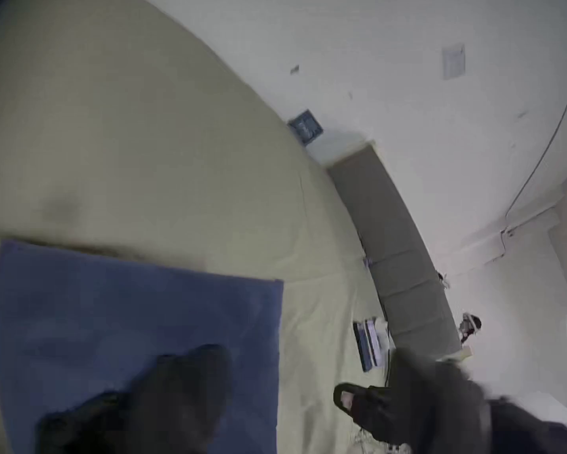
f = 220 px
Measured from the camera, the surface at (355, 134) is 114.7 cm away.
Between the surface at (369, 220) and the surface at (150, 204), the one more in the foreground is the surface at (150, 204).
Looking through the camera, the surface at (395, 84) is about 89.5 cm away.
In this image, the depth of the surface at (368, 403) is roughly 20.3 cm.
